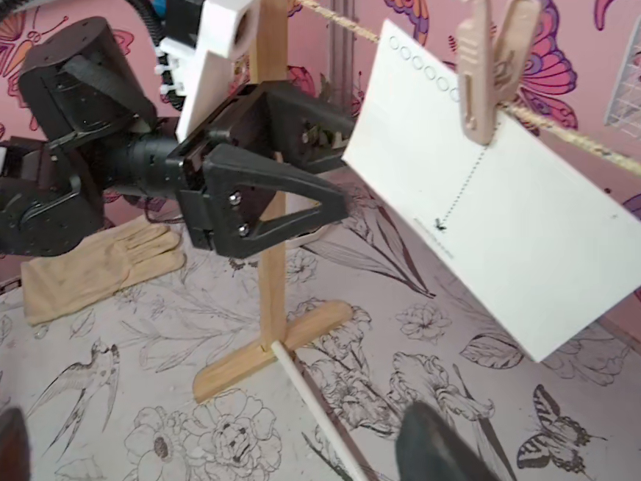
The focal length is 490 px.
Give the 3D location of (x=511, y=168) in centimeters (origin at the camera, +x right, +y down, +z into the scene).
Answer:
(7.8, -3.1, 23.1)

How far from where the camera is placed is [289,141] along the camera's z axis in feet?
1.084

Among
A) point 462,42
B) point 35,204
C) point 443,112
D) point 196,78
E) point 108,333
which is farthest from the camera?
point 108,333

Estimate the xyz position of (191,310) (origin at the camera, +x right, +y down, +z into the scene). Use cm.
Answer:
(-18.4, 9.0, 69.7)

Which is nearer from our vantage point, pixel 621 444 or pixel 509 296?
pixel 509 296

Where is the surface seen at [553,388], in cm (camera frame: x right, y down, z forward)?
(24.6, 14.4, 65.0)

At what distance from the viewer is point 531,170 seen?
0.737 feet

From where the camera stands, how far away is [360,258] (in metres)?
0.772

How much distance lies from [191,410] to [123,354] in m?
0.121

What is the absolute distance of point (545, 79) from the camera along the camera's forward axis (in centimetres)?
65.3

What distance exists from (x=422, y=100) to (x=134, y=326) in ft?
1.821

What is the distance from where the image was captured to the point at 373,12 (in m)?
0.824

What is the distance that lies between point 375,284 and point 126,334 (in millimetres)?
349

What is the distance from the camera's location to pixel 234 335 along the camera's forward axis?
67.4 centimetres

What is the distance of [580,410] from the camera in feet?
2.081

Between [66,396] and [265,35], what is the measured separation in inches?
19.67

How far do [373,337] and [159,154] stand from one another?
441mm

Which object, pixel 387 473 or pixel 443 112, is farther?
pixel 387 473

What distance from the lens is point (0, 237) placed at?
31.3 cm

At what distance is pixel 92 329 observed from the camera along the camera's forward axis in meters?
0.671

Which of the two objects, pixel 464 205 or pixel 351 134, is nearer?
pixel 464 205

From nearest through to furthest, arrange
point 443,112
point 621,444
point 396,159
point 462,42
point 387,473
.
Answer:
point 462,42 → point 443,112 → point 396,159 → point 387,473 → point 621,444

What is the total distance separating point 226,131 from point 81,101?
9.8 cm
